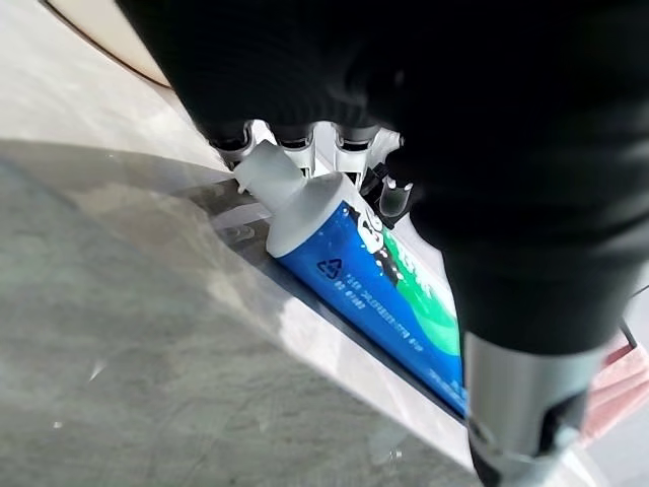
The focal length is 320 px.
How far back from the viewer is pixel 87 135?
0.365 feet

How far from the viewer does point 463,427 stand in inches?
8.67

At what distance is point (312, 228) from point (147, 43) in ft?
0.305

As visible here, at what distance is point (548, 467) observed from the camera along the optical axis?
0.287 feet

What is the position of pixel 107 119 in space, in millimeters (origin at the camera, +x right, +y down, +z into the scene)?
(-88, -56, 124)

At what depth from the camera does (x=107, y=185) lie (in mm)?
113

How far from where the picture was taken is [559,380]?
7.0 cm

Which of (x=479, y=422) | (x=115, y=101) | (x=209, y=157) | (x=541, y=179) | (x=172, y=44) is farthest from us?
(x=209, y=157)

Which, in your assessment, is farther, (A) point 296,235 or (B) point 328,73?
(A) point 296,235

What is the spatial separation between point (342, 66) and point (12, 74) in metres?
0.105

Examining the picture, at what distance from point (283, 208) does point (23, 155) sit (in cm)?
9.3

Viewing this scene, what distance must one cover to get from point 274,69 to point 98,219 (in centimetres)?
8.8

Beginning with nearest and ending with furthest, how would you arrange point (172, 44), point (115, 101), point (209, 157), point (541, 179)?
point (541, 179) < point (172, 44) < point (115, 101) < point (209, 157)

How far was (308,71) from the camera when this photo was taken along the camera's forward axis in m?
0.068

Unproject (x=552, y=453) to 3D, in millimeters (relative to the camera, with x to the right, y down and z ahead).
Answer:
(60, 52, 84)

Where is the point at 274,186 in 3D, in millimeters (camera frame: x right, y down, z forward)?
(-27, -36, 150)

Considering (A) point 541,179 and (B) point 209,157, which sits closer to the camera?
(A) point 541,179

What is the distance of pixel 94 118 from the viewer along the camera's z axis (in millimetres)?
118

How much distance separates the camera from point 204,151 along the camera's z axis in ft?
0.576

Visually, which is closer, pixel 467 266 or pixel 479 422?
pixel 467 266

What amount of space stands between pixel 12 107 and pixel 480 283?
0.461 feet

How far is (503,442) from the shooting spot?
0.087 metres

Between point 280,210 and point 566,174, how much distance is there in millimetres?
125
